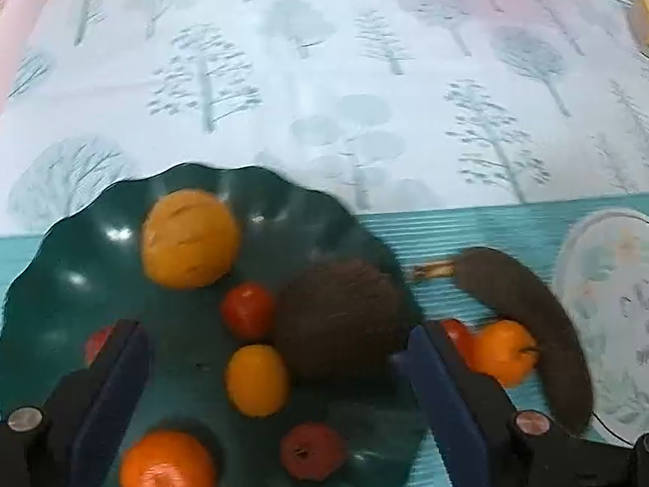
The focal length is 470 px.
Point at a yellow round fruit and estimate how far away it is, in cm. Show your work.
Position in the image: (189, 234)
Edges: (191, 189), (191, 288)
Size in pixels = 288 - 189 = 99 px
True size ≈ 5.2 cm
Distance from the camera = focal length · true size / size in pixels = 470 · 5.2 / 99 = 24.7 cm
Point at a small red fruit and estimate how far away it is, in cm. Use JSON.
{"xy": [311, 450], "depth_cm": 20.1}
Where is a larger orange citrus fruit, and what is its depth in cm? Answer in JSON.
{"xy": [168, 473], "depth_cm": 18.4}
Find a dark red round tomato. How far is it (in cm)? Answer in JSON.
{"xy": [248, 306], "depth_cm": 23.7}
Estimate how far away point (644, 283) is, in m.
0.281
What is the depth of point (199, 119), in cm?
33.7
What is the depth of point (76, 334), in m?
0.243
